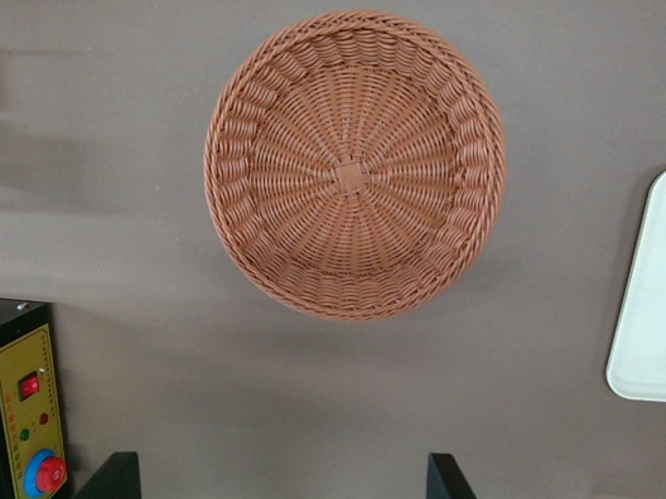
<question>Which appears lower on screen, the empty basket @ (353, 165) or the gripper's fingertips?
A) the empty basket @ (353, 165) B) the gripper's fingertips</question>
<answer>B</answer>
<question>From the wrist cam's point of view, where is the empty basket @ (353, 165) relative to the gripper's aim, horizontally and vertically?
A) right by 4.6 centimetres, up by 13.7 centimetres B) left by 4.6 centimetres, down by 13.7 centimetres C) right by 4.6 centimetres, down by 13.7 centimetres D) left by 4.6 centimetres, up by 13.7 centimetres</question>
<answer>A</answer>
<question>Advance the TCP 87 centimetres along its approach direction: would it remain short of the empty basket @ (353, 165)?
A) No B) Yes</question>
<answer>A</answer>
